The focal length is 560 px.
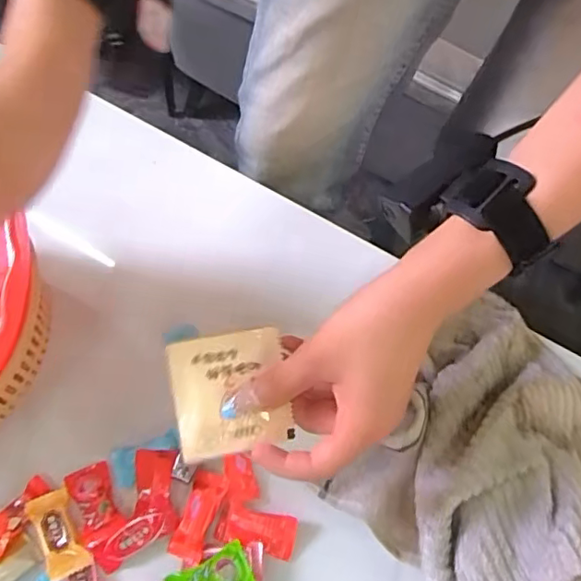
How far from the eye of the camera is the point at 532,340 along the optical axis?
428mm

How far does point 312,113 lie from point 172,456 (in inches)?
11.68

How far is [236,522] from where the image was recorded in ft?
1.21

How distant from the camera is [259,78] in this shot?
468 millimetres

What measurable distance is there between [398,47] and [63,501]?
0.42 m

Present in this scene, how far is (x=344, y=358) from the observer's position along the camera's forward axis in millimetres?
288

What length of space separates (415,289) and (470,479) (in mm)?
133

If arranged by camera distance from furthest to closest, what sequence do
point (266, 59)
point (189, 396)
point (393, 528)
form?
point (266, 59), point (393, 528), point (189, 396)

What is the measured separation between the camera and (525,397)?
376 millimetres

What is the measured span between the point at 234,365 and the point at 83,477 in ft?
0.49

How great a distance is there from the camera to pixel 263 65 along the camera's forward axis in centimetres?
46.2

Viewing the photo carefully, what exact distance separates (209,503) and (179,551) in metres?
0.03

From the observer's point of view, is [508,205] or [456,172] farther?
[456,172]

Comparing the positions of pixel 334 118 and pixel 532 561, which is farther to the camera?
pixel 334 118

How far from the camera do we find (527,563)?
0.33 meters

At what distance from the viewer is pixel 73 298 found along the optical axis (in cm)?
43.6

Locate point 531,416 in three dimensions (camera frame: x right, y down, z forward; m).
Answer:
(0.161, 0.084, 0.376)

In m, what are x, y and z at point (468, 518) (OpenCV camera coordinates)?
(0.108, 0.138, 0.340)

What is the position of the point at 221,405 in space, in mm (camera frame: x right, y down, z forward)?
(-38, 63, 307)

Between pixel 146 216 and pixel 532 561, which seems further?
pixel 146 216

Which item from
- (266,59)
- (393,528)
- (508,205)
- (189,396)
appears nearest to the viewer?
(508,205)

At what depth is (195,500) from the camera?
1.210 ft

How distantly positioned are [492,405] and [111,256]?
313 mm
